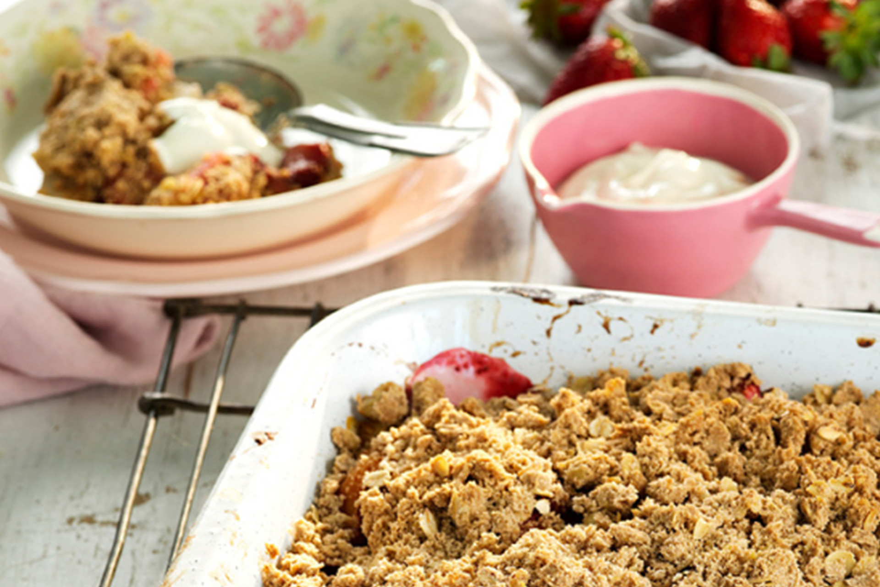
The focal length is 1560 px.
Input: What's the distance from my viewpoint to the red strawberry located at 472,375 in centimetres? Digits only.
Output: 44.3
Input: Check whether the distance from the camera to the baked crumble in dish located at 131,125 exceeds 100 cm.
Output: No
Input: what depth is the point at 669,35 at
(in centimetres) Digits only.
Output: 66.4
